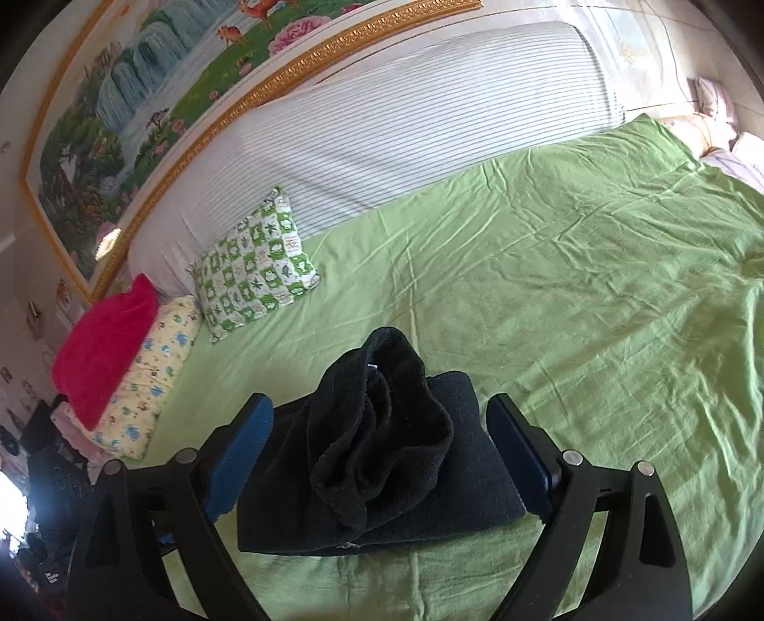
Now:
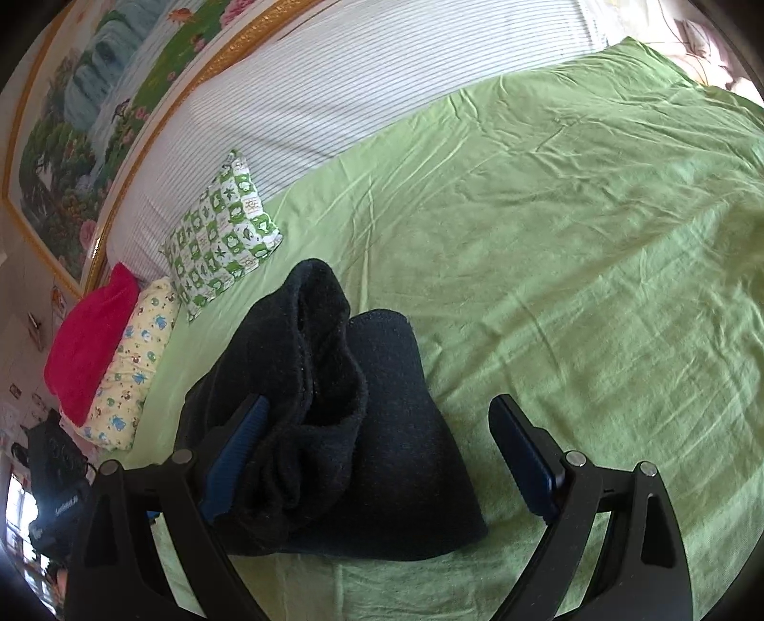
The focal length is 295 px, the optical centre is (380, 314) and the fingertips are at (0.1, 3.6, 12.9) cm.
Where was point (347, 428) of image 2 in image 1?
[439, 447]
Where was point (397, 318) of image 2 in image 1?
[465, 377]
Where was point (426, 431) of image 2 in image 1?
[488, 450]
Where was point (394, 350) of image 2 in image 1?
[467, 399]
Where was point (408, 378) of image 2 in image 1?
[476, 417]
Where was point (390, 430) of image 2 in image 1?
[470, 449]
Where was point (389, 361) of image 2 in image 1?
[465, 406]
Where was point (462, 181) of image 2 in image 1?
[496, 258]
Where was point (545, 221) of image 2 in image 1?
[562, 307]
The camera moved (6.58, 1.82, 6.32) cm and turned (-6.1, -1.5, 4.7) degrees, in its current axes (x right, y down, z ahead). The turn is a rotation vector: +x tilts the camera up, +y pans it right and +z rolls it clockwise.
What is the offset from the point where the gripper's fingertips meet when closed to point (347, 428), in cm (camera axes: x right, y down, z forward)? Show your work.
In image 1: (439, 447)
Lens distortion: too large to triangulate
Estimated depth ≈ 10.4 cm
Right of the camera ≈ -1.2 cm
Down from the camera ≈ 4.2 cm
From the fingertips = (right, down, depth) − fingertips = (-1.2, 4.2, 10.4) − (0.1, 3.6, 12.9) = (-1.3, 0.6, -2.5) cm
Is that point where the fingertips would close? maybe
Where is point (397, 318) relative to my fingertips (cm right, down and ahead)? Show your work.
In image 1: (465, 377)
Lens distortion: too large to triangulate
Estimated depth ≈ 15.9 cm
Right of the camera = (x − centre x) × depth ÷ focal length = (397 − 380) × 15.9 ÷ 295 = 0.9 cm
Down from the camera = (y − centre y) × depth ÷ focal length = (318 − 314) × 15.9 ÷ 295 = 0.2 cm
From the fingertips = (right, down, depth) − fingertips = (0.9, 0.2, 15.9) − (0.1, 3.6, 12.9) = (0.8, -3.4, 3.0) cm
Is that point where the fingertips would close? no
